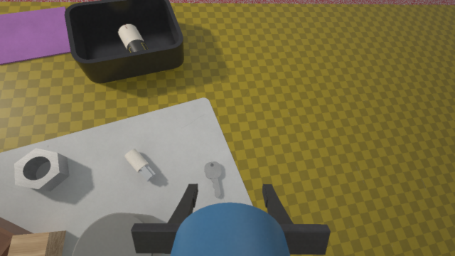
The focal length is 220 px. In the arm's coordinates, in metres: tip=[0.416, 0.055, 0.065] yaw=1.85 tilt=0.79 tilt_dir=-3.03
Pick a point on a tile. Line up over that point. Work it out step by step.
Tile: pixel (33, 35)
Spot straight below the gripper: (217, 197)
Offset right in the image ≈ -0.262 m
Offset up in the image ≈ 0.209 m
Image right, in the arm's axes = (cos(yaw), sin(yaw)) = (cos(1.85), sin(1.85)) = (-0.276, 0.961)
Image up, in the arm's axes = (-sin(yaw), cos(yaw)) = (-0.961, -0.276)
Move = offset right × image right + offset up × image up = -0.262 × (-0.276, 0.961) + 0.209 × (-0.961, -0.276) = (-0.129, -0.309) m
Goal = tip + move = (0.416, 0.055) + (-0.129, -0.309) = (0.287, -0.254) m
Length of the move = √((-0.129)² + (-0.309)²) = 0.335 m
Already lined up (within 0.02 m)? 0.335 ≥ 0.02, so no
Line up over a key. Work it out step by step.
Key: pixel (213, 176)
Spot straight below the gripper: (217, 197)
Offset right in the image ≈ -0.005 m
Offset up in the image ≈ 0.024 m
Image right, in the arm's axes = (cos(yaw), sin(yaw)) = (cos(1.85), sin(1.85)) = (-0.276, 0.961)
Image up, in the arm's axes = (-sin(yaw), cos(yaw)) = (-0.961, -0.276)
Move = offset right × image right + offset up × image up = -0.005 × (-0.276, 0.961) + 0.024 × (-0.961, -0.276) = (-0.022, -0.011) m
Goal = tip + move = (0.416, 0.055) + (-0.022, -0.011) = (0.394, 0.044) m
Length of the move = √((-0.022)² + (-0.011)²) = 0.025 m
Already lined up (within 0.02 m)? 0.025 ≥ 0.02, so no
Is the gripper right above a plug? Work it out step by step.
Plug: pixel (139, 164)
Spot straight below the gripper: (217, 197)
Offset right in the image ≈ -0.092 m
Offset up in the image ≈ 0.032 m
Image right, in the arm's axes = (cos(yaw), sin(yaw)) = (cos(1.85), sin(1.85)) = (-0.276, 0.961)
Image up, in the arm's axes = (-sin(yaw), cos(yaw)) = (-0.961, -0.276)
Move = offset right × image right + offset up × image up = -0.092 × (-0.276, 0.961) + 0.032 × (-0.961, -0.276) = (-0.005, -0.097) m
Goal = tip + move = (0.416, 0.055) + (-0.005, -0.097) = (0.411, -0.042) m
Length of the move = √((-0.005)² + (-0.097)²) = 0.097 m
Lined up (within 0.02 m)? 0.097 ≥ 0.02, so no
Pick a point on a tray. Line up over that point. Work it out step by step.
Tray: pixel (104, 39)
Spot straight below the gripper: (217, 197)
Offset right in the image ≈ -0.170 m
Offset up in the image ≈ 0.215 m
Image right, in the arm's axes = (cos(yaw), sin(yaw)) = (cos(1.85), sin(1.85)) = (-0.276, 0.961)
Image up, in the arm's axes = (-sin(yaw), cos(yaw)) = (-0.961, -0.276)
Move = offset right × image right + offset up × image up = -0.170 × (-0.276, 0.961) + 0.215 × (-0.961, -0.276) = (-0.160, -0.223) m
Goal = tip + move = (0.416, 0.055) + (-0.160, -0.223) = (0.256, -0.168) m
Length of the move = √((-0.160)² + (-0.223)²) = 0.274 m
Already lined up (within 0.02 m)? 0.274 ≥ 0.02, so no
